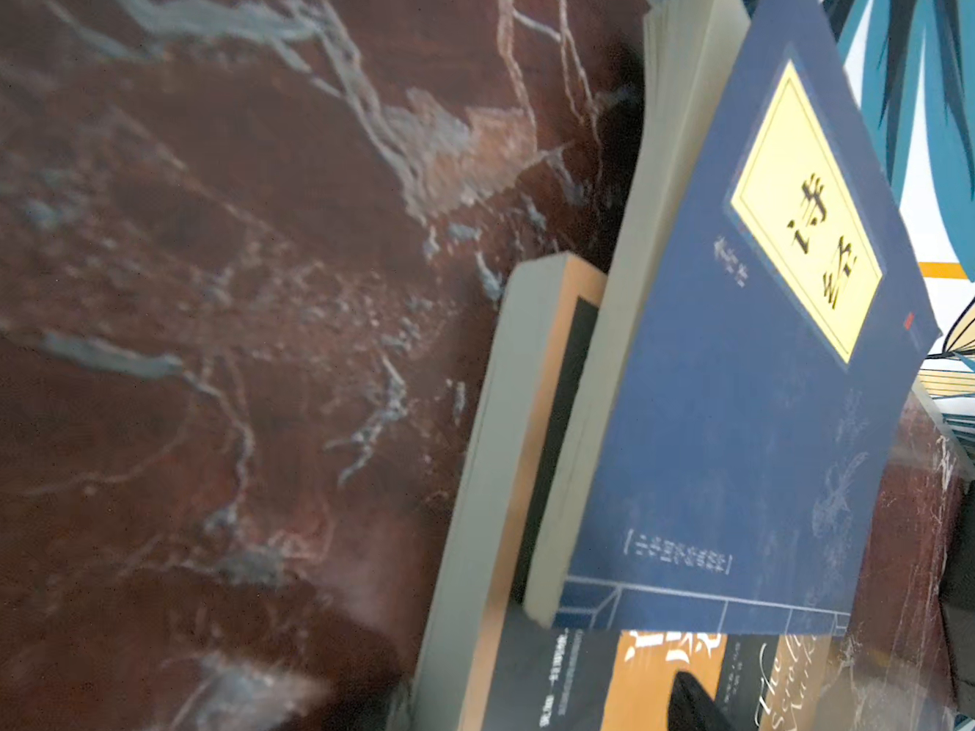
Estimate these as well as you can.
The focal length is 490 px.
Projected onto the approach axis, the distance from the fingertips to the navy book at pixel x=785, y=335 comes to 63 millimetres.
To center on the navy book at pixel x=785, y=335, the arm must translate right.
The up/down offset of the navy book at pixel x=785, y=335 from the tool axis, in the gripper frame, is 46 millimetres up.
